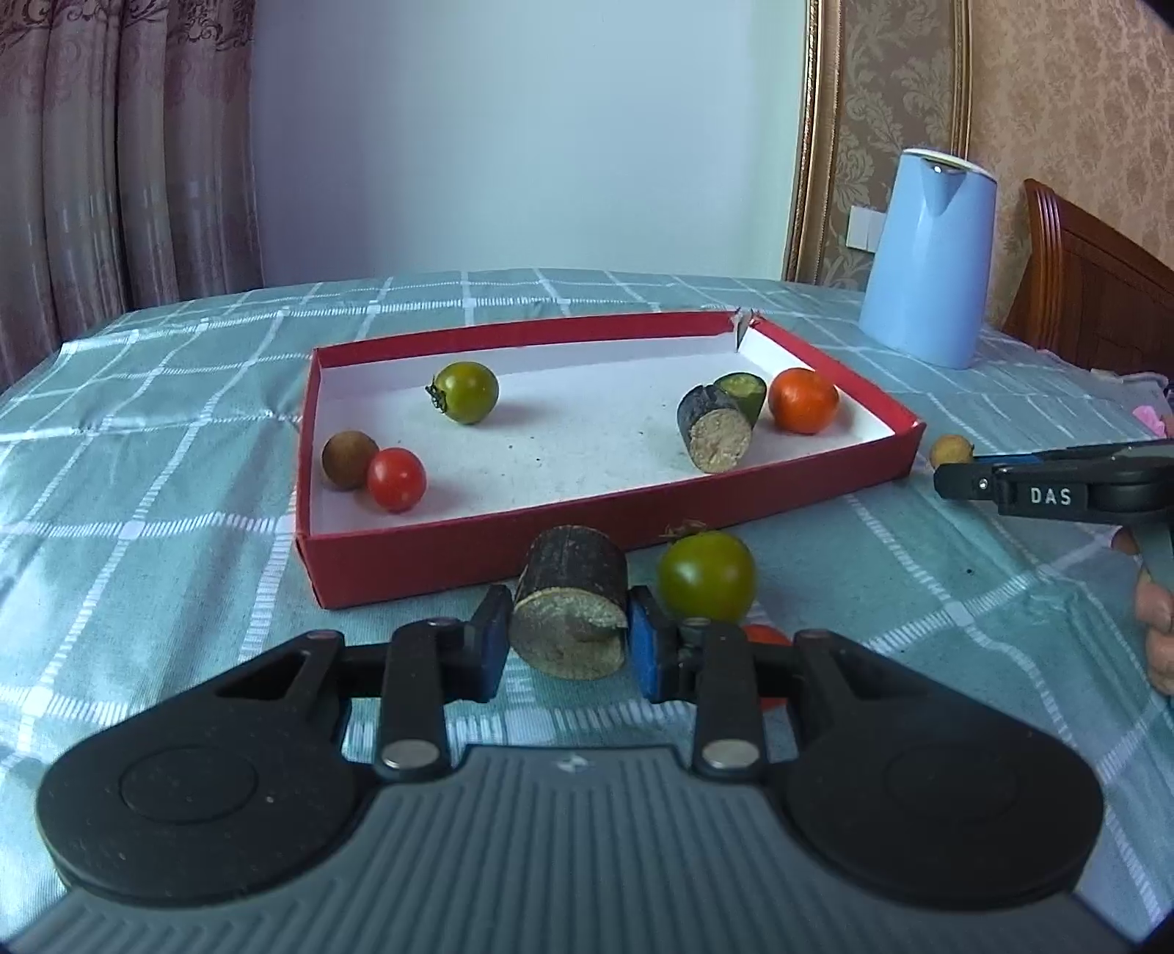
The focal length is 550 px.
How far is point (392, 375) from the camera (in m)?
0.322
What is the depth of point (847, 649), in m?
0.085
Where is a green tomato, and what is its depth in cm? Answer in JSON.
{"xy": [706, 577], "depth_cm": 17.0}
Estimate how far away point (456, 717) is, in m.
0.145
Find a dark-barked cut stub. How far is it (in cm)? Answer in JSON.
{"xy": [569, 617], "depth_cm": 13.2}
